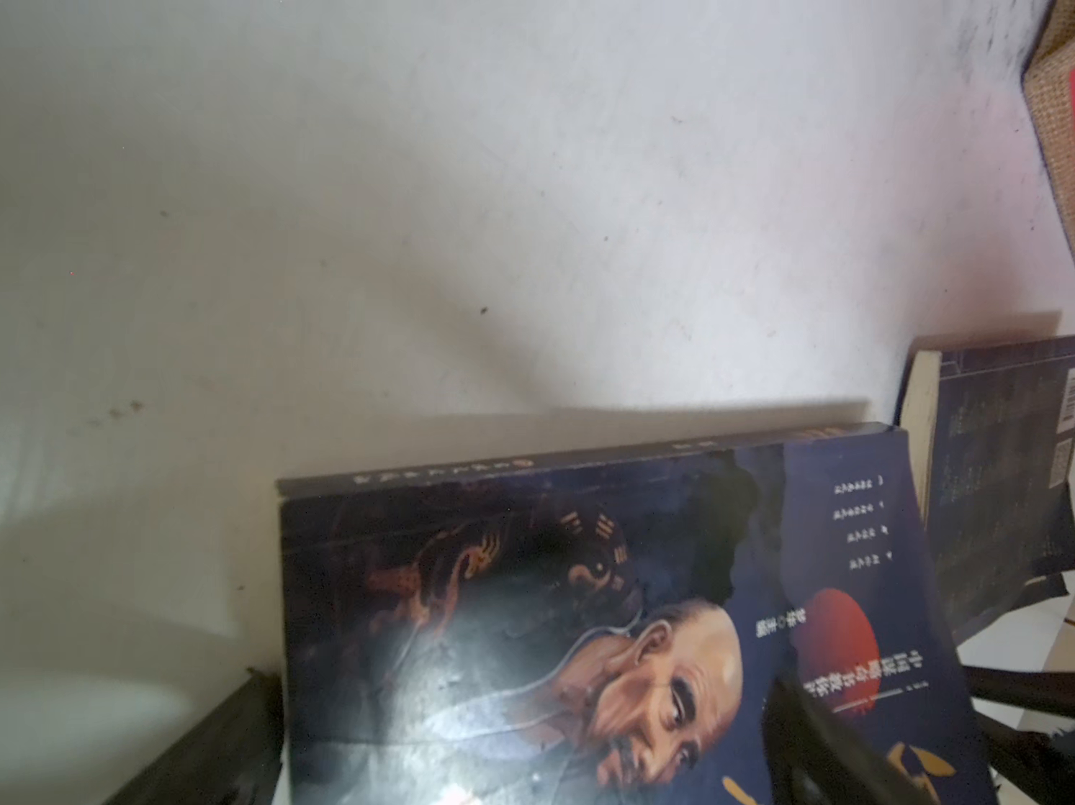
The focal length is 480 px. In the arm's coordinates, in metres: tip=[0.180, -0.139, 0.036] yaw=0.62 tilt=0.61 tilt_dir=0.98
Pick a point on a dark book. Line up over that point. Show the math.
Dark book: pixel (548, 619)
Where the gripper would land: (487, 653)
Gap right in the picture ≈ 0.015 m
Gap up in the picture ≈ 0.003 m
Picture right, in the arm's axes = (cos(yaw), sin(yaw)) = (cos(0.62), sin(0.62)) = (0.814, 0.581)
Picture up, in the arm's axes = (-sin(yaw), cos(yaw)) = (-0.581, 0.814)
Move = gap right × picture right + gap up × picture up = 0.015 × (0.814, 0.581) + 0.003 × (-0.581, 0.814) = (0.010, 0.011) m
New position = tip + move = (0.180, -0.139) + (0.010, 0.011) = (0.190, -0.128) m
Length of the move = √(0.010² + 0.011²) = 0.015 m
Already lined up (within 0.02 m)? 0.015 < 0.02, so yes
